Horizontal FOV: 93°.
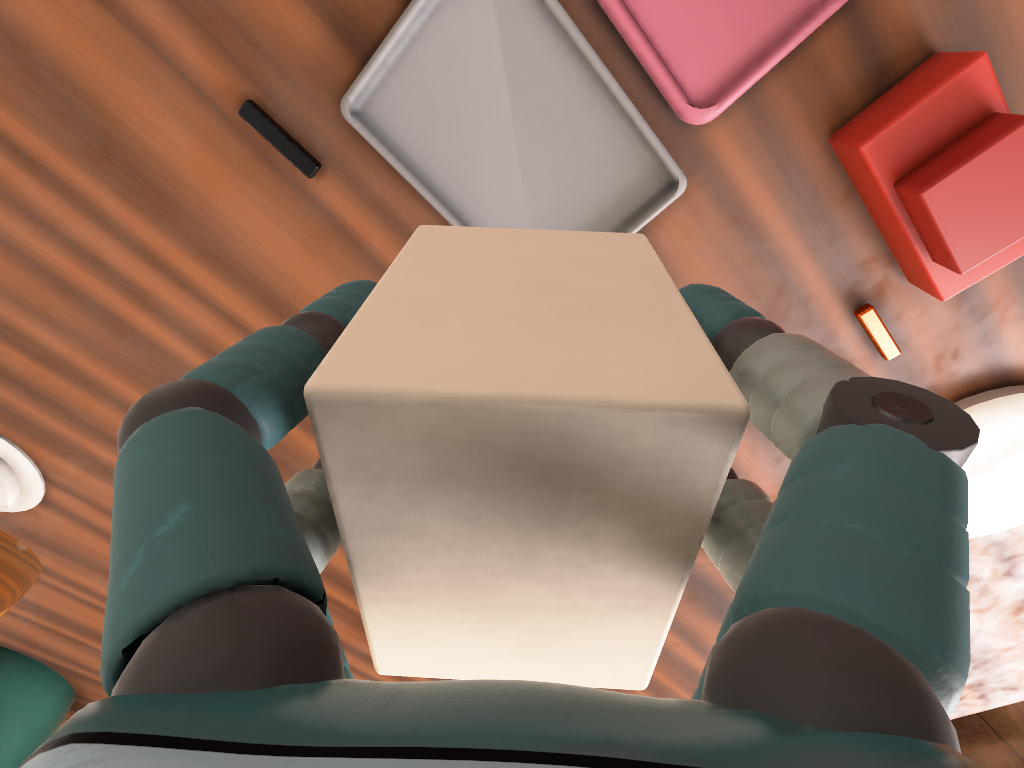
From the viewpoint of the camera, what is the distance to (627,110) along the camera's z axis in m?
0.263

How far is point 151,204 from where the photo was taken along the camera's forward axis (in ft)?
1.040

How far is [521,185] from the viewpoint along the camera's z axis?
0.970ft

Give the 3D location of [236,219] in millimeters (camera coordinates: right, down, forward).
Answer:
(-182, -109, 320)

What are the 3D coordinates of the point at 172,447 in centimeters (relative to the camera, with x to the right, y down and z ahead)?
(-4.3, 0.8, 6.1)

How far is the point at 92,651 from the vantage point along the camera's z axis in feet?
2.114

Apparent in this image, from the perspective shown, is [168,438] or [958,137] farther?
[958,137]

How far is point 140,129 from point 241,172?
2.35 inches

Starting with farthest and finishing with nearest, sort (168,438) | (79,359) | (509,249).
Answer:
(79,359), (509,249), (168,438)

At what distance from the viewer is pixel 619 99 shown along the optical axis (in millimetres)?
261

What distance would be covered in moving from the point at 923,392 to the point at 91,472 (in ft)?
1.982

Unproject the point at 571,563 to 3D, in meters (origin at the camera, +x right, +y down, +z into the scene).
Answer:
(0.012, 0.035, 0.095)

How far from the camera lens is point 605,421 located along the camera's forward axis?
75 mm

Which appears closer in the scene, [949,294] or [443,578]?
[443,578]

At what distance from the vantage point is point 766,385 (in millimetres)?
83

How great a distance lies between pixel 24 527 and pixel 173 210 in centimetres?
43.3

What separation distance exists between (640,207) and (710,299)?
21.9 cm

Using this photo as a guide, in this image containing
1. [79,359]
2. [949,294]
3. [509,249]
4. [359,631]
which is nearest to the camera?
[509,249]

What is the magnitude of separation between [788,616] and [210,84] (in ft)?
1.188

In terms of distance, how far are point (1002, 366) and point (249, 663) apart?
49.5 centimetres

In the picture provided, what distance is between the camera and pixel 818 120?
275mm

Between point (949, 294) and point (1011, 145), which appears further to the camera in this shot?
point (949, 294)

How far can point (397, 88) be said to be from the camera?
271 mm
